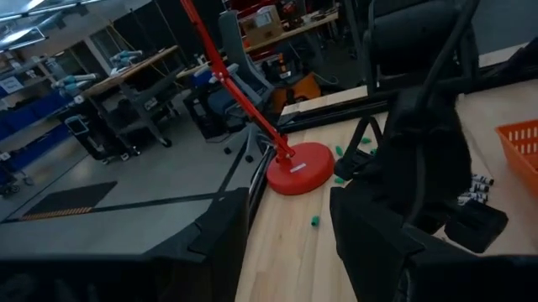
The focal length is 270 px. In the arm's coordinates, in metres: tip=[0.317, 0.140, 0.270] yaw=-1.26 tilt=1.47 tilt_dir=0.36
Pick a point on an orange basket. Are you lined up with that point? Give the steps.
Orange basket: pixel (518, 134)
Going straight down, the gripper lands: below the image
Error right in the image ≈ 0.285 m
Error up in the image ≈ 0.272 m
Image right, in the arm's axes = (cos(yaw), sin(yaw)) = (cos(-1.26), sin(-1.26)) = (0.306, -0.952)
Image up, in the arm's axes = (-sin(yaw), cos(yaw)) = (0.952, 0.306)
Move = error right × image right + error up × image up = 0.285 × (0.306, -0.952) + 0.272 × (0.952, 0.306) = (0.346, -0.188) m
New position = tip + move = (0.317, 0.140) + (0.346, -0.188) = (0.663, -0.048) m
Distance to move = √(0.346² + (-0.188)²) = 0.394 m
Lined up (within 0.02 m)? 0.394 ≥ 0.02, so no
